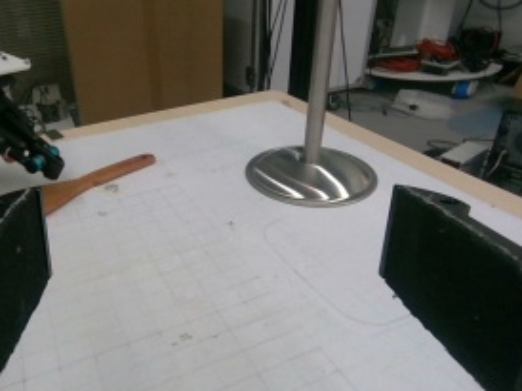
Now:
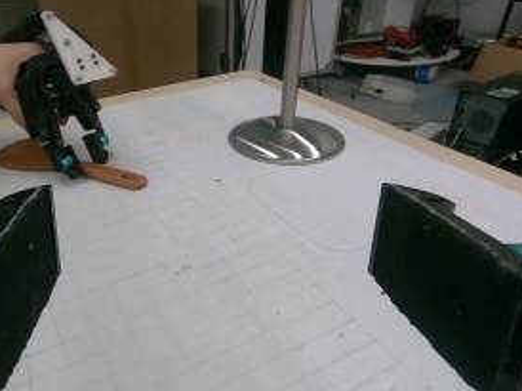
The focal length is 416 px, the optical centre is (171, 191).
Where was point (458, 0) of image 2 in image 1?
[500, 12]
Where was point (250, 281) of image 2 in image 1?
[260, 360]
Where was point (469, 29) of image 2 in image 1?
[512, 42]
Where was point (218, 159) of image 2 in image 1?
[232, 197]
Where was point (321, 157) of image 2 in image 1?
[349, 198]
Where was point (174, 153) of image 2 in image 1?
[184, 188]
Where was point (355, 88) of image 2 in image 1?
[387, 104]
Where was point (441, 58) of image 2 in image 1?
[480, 73]
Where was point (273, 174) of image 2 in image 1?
[294, 218]
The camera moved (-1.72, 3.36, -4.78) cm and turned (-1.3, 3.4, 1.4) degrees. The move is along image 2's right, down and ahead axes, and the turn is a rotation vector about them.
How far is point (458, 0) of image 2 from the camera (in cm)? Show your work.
In image 1: (500, 12)
Lens distortion: small
With the camera's turn undone = (500, 12) rotated by (1.3, -3.4, -1.4) degrees = (460, 1)
Parallax in x = 460 - 458 = 2 px, too small to triangulate
Depth ≈ 319.6 cm
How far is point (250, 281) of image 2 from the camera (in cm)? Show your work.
In image 1: (260, 360)
Lens distortion: small
With the camera's turn undone = (260, 360) rotated by (1.3, -3.4, -1.4) degrees = (238, 345)
Parallax in y = 345 - 281 = 64 px
Pixels from centre = 345 - 191 = 154 px
Depth = (focal length · move down - pixels from centre · move ahead) / parallax = (416 · 3.36 - 154 · (-4.78)) / 64 = (1397.76 - (-736.12)) / 64 = 2133.88 / 64 = 33.3 cm
